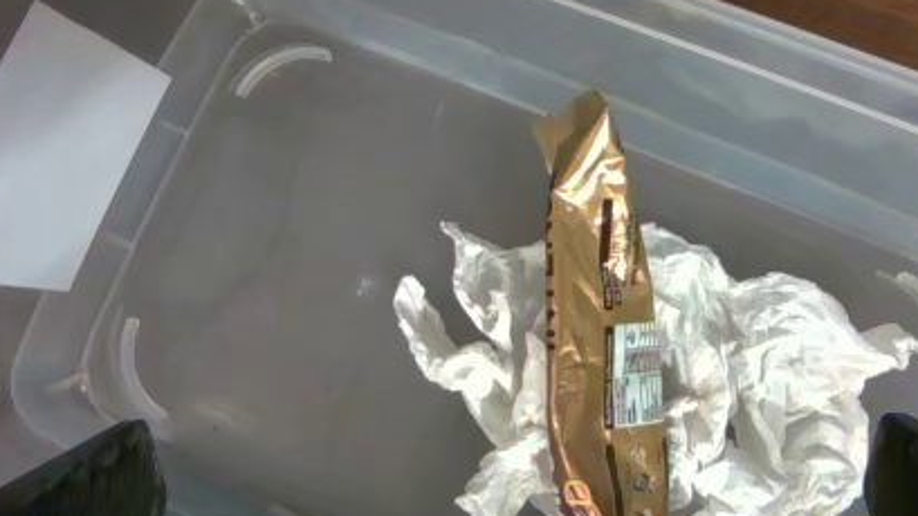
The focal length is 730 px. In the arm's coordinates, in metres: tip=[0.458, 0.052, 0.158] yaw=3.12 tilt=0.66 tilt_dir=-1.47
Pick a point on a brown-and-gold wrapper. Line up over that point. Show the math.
Brown-and-gold wrapper: at (604, 380)
Where the gripper would land: (552, 398)
Error right in the image ≈ 0.015 m
Error up in the image ≈ 0.005 m
Image right, in the arm's axes = (cos(yaw), sin(yaw)) = (cos(3.12), sin(3.12)) = (-1.000, 0.022)
Image up, in the arm's axes = (-sin(yaw), cos(yaw)) = (-0.022, -1.000)
Move = error right × image right + error up × image up = 0.015 × (-1.000, 0.022) + 0.005 × (-0.022, -1.000) = (-0.015, -0.005) m
Goal = tip + move = (0.458, 0.052) + (-0.015, -0.005) = (0.443, 0.047) m
Length of the move = √((-0.015)² + (-0.005)²) = 0.016 m
Already lined up (within 0.02 m)? 0.016 < 0.02, so yes
